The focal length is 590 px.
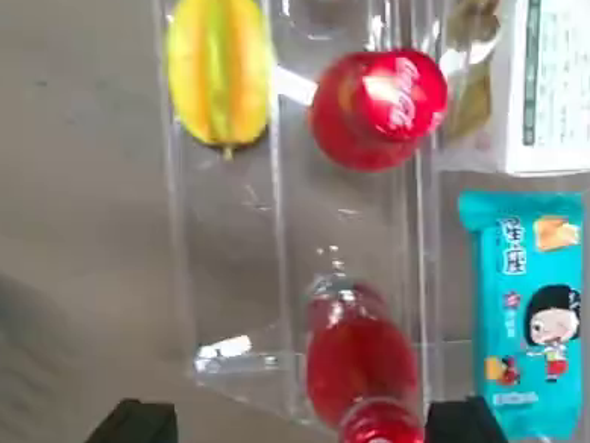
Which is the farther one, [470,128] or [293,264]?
[293,264]

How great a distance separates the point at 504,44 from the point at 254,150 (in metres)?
0.26

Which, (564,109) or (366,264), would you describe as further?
(366,264)

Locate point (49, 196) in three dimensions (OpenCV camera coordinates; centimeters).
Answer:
(-17.6, -1.8, 43.7)

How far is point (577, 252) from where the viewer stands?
25.6cm

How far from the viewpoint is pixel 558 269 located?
255 mm

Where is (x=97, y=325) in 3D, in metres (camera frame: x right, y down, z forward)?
(-0.145, 0.077, 0.447)

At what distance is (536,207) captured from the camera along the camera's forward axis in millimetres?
255

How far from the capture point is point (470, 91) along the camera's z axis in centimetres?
22.3

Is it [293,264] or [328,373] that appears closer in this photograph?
[328,373]

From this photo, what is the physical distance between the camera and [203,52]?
1.209ft

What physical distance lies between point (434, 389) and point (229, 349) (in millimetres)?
162

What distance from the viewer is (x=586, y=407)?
17.96 inches

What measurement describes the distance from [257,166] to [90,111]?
0.407 feet

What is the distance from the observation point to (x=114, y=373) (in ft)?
1.48

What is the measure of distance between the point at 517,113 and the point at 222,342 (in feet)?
1.04

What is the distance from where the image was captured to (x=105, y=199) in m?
0.44

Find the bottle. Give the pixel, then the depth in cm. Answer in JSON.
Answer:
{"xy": [370, 381], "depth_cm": 22.3}
